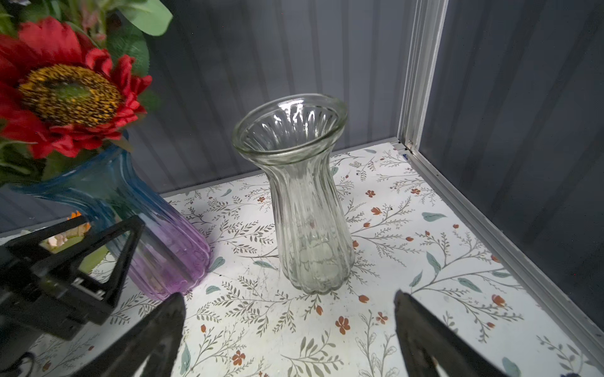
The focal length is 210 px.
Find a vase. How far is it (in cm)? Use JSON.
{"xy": [286, 135], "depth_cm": 21.2}
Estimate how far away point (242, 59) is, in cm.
39.6
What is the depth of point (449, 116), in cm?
39.4
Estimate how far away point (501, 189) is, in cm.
31.8
